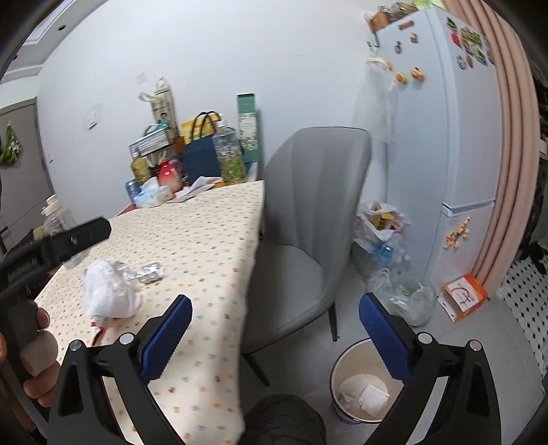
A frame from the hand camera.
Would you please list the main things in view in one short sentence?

The view contains a table with a patterned cloth, a grey chair, a fridge with magnets, a round bin, plastic bags, a curtain and black gripper jaws.

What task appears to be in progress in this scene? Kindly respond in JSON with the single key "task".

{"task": "tidying up by putting rubbish into a bin"}

Which sits closer to the camera, the fridge at (441,136) or the spot at (148,271), in this frame?

the spot at (148,271)

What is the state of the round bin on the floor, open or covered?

Open, with some rubbish inside

